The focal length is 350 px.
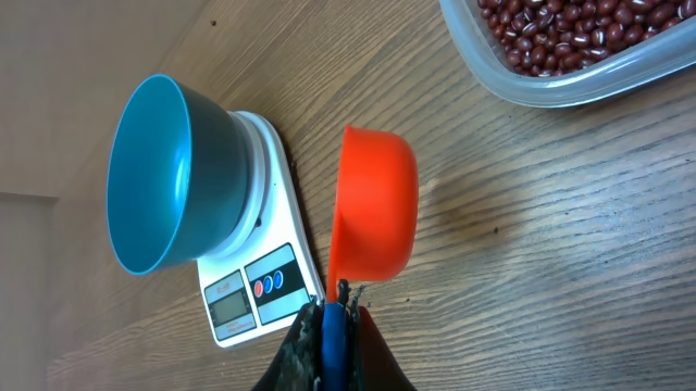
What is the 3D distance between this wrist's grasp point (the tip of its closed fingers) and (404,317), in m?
0.163

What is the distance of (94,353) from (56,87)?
455 millimetres

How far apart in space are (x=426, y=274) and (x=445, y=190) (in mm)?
57

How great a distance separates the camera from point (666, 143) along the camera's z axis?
16.7 centimetres

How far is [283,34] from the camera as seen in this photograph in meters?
0.365

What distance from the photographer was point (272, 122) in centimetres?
36.0

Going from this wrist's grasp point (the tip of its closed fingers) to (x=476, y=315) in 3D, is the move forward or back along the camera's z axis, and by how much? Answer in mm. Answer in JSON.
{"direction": "forward", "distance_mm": 119}

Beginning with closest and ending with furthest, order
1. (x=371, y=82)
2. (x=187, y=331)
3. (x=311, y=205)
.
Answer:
1. (x=371, y=82)
2. (x=311, y=205)
3. (x=187, y=331)

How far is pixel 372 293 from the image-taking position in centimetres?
26.2

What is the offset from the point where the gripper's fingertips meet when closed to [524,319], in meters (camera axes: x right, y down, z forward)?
(0.101, 0.036, 0.102)

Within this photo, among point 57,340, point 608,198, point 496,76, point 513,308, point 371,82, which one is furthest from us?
point 57,340

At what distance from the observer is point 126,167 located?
35.2 centimetres

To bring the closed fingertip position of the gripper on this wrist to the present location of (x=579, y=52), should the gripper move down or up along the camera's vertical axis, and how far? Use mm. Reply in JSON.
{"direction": "up", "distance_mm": 97}

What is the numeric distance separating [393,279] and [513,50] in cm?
16.2

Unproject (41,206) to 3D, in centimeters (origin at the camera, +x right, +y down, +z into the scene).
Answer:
(-79.1, 3.5, 91.1)

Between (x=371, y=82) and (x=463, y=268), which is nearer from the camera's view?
(x=463, y=268)

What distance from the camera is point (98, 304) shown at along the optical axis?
2.053 ft

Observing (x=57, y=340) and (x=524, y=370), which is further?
(x=57, y=340)

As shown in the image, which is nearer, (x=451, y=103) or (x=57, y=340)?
(x=451, y=103)

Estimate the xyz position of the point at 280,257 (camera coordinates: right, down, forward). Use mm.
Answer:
(-55, 54, 299)

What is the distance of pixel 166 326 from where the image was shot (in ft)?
1.501

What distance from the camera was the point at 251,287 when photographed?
32.1cm

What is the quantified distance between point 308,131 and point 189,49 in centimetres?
29.4

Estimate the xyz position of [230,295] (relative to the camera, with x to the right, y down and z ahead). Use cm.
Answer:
(-11.1, 9.9, 34.0)

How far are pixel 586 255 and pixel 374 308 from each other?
14.0 centimetres

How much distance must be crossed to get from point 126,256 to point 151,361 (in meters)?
0.245

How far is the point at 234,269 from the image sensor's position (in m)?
0.336
